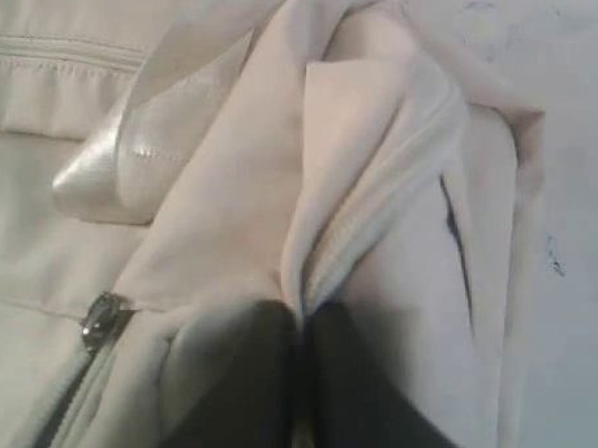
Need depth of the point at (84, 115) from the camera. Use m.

It's 0.290 m away.

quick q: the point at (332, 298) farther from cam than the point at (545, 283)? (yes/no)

No.

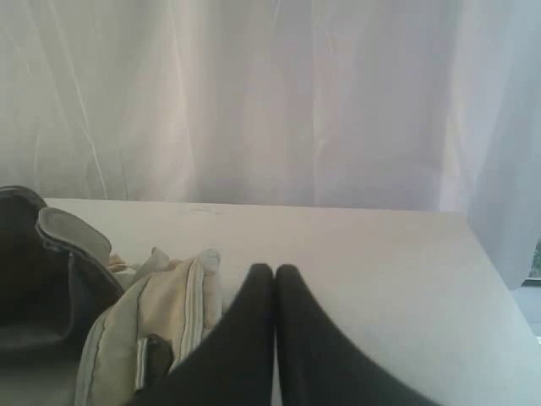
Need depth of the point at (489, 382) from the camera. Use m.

It's 0.458 m away.

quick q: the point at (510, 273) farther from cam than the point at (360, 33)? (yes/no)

Yes.

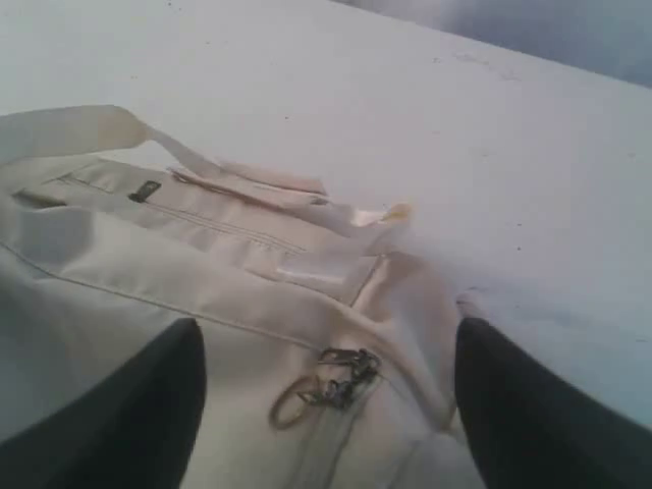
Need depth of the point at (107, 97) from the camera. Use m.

It's 0.528 m away.

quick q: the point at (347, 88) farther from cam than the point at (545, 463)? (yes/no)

Yes.

